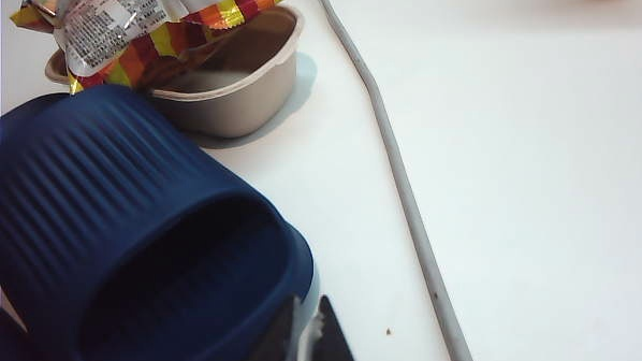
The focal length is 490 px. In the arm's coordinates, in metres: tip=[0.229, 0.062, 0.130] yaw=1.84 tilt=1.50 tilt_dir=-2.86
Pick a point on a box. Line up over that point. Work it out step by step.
Box: at (242, 82)
Spot straight below the gripper: below the picture
Error right in the picture ≈ -0.069 m
Error up in the picture ≈ 0.185 m
Picture right, in the arm's axes = (cos(yaw), sin(yaw)) = (cos(1.84), sin(1.84)) = (-0.266, 0.964)
Picture up, in the arm's axes = (-sin(yaw), cos(yaw)) = (-0.964, -0.266)
Move = error right × picture right + error up × picture up = -0.069 × (-0.266, 0.964) + 0.185 × (-0.964, -0.266) = (-0.160, -0.116) m
Target = tip + move = (0.229, 0.062) + (-0.160, -0.116) = (0.069, -0.054) m
Length of the move = √((-0.160)² + (-0.116)²) = 0.198 m
Lined up to begin with (within 0.02 m)? 0.198 ≥ 0.02, so no
